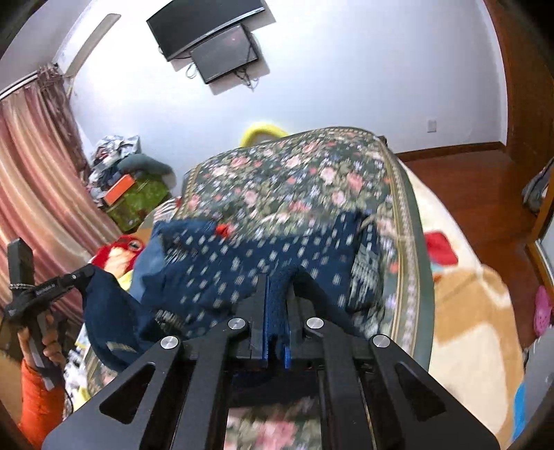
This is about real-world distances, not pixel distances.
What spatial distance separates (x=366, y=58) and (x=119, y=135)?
2.038 m

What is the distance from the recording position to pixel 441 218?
361mm

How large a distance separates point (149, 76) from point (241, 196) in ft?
4.521

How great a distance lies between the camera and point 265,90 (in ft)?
3.774

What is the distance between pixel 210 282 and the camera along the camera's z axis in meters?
0.330

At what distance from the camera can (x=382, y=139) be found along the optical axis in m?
0.668

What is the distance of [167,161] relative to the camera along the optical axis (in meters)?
1.605

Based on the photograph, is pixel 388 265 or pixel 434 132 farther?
pixel 434 132

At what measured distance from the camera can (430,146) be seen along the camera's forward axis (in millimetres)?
1180

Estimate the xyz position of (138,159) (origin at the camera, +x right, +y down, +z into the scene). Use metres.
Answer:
(-1.038, -0.548, 1.377)

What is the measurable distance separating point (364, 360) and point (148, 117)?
6.115 feet

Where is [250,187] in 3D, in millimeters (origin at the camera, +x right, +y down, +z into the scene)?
(-60, -125, 639)

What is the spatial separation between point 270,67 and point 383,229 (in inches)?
47.69

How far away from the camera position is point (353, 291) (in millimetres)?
264

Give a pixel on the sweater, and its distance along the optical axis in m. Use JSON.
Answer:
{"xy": [242, 262], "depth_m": 0.344}

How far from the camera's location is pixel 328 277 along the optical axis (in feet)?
0.938

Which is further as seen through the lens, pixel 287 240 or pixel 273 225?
pixel 273 225

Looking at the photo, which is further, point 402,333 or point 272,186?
point 272,186
